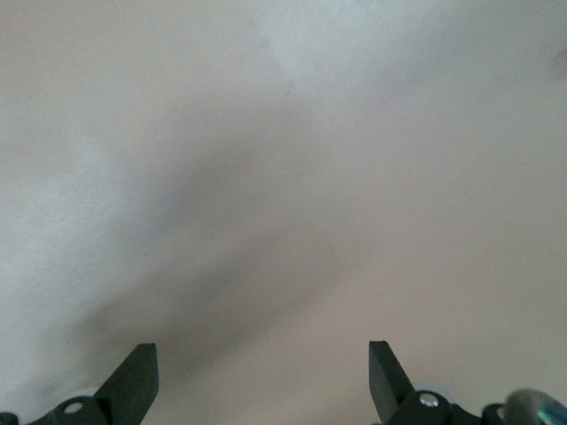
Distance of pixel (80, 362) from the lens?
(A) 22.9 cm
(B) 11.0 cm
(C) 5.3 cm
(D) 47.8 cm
D
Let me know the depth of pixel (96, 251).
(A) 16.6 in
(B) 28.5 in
A
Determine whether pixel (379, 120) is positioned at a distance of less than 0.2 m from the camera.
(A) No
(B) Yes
A
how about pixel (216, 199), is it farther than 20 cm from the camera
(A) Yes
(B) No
A
